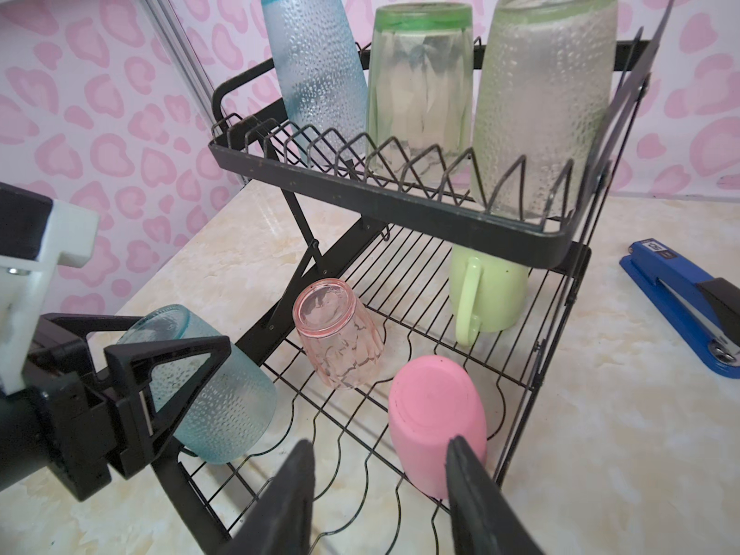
**Question:** Considering only straight-line distance, is the solid pink cup at (435,413) more than 5 cm from the gripper's fingertips? (yes/no)
**Answer:** Yes.

**Question:** Keeping the camera still, which direction would the frosted blue cup at (224,394) have to move to be centred left-to-right in the image? Answer left or right.
**Answer:** Right.

**Question:** would the gripper's fingertips end up beyond the frosted blue cup at (224,394) after going 8 cm forward? (yes/no)
**Answer:** No.

